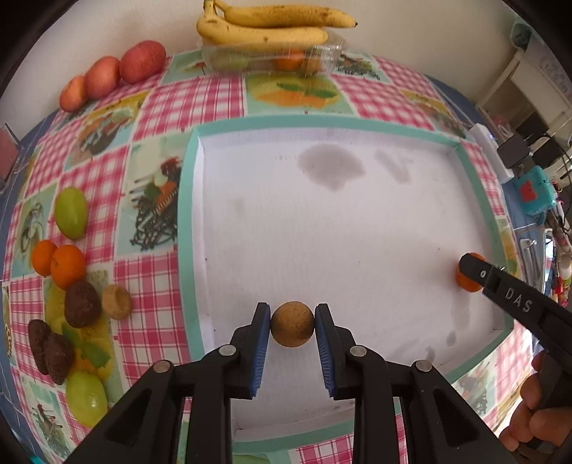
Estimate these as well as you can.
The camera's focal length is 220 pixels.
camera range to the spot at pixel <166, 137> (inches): 6.6
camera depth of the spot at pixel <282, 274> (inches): 5.8
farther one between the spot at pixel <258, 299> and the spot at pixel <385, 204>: spot at pixel <385, 204>
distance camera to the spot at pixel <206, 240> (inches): 5.8
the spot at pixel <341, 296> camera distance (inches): 5.8
